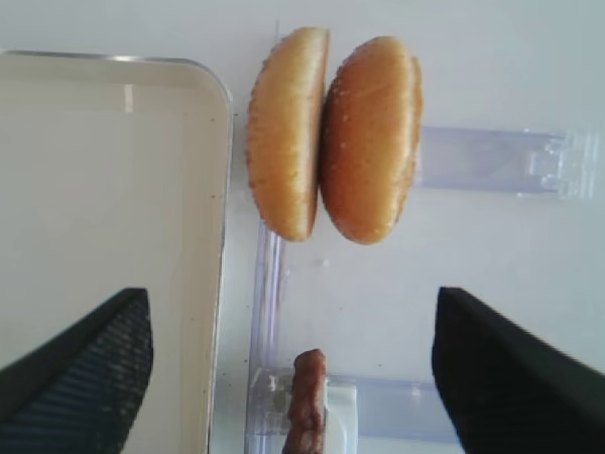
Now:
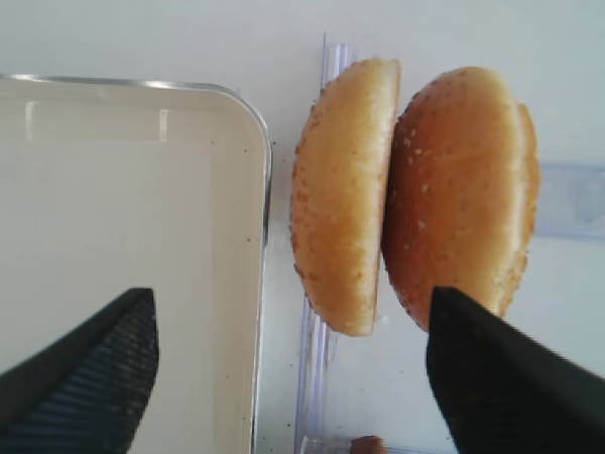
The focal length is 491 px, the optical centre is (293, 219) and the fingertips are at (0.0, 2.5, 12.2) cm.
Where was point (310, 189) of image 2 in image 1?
[260, 112]
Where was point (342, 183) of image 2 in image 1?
[283, 103]
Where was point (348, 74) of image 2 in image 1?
[290, 35]
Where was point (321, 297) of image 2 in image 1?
[266, 198]
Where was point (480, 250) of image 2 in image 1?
[382, 157]
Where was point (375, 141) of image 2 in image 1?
[307, 74]
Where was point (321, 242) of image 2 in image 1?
[267, 151]
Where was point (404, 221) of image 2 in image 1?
[332, 147]
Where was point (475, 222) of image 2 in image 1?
[378, 136]
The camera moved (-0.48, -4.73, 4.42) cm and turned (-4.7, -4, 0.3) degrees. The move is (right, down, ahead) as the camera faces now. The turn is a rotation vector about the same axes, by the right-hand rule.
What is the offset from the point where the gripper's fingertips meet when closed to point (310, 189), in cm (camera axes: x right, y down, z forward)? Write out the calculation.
In image 1: (260, 112)
Lens distortion: small
With the camera's turn undone = (260, 112) rotated by (4.7, 4, -0.3) degrees = (293, 69)
Parallax in y = 69 - 189 = -120 px
Pixels from centre = 69 - 219 = -150 px
Depth = (focal length · move down - pixels from centre · move ahead) / parallax = (491 · (-4.73) - (-150) · 4.42) / (-120) = (-2322.43 - (-663)) / (-120) = -1659.43 / (-120) = 13.8 cm
Right of the camera = (x - centre x) · depth / focal length = (310 - 293) · 13.8 / 491 = 0.5 cm
Down from the camera = (y - centre y) · depth / focal length = (189 - 219) · 13.8 / 491 = -0.8 cm
From the fingertips = (right, down, depth) - fingertips = (0.5, -0.8, 13.8) - (0.0, 2.5, 12.2) = (0.5, -3.3, 1.6) cm
Between the fingers? no
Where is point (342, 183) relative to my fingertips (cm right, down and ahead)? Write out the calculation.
In image 1: (283, 103)
Lens distortion: small
With the camera's turn undone = (283, 103) rotated by (4.7, 4, -0.3) degrees = (317, 59)
Parallax in y = 59 - 183 = -124 px
Pixels from centre = 59 - 219 = -160 px
Depth = (focal length · move down - pixels from centre · move ahead) / parallax = (491 · (-4.73) - (-160) · 4.42) / (-124) = (-2322.43 - (-707.2)) / (-124) = -1615.23 / (-124) = 13.0 cm
Right of the camera = (x - centre x) · depth / focal length = (342 - 293) · 13.0 / 491 = 1.3 cm
Down from the camera = (y - centre y) · depth / focal length = (183 - 219) · 13.0 / 491 = -1.0 cm
From the fingertips = (right, down, depth) - fingertips = (1.3, -1.0, 13.0) - (0.0, 2.5, 12.2) = (1.3, -3.5, 0.8) cm
Between the fingers? no
